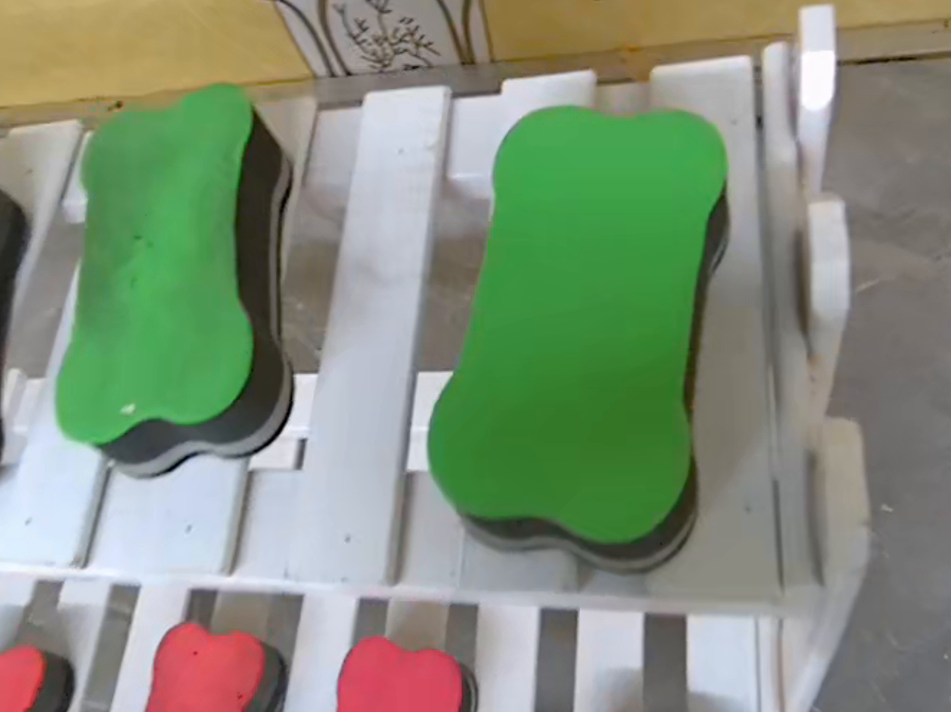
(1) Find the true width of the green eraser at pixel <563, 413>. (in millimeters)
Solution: Best guess: 35mm.
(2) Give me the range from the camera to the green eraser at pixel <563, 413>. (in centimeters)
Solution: The camera is 14.8cm from the green eraser at pixel <563, 413>.
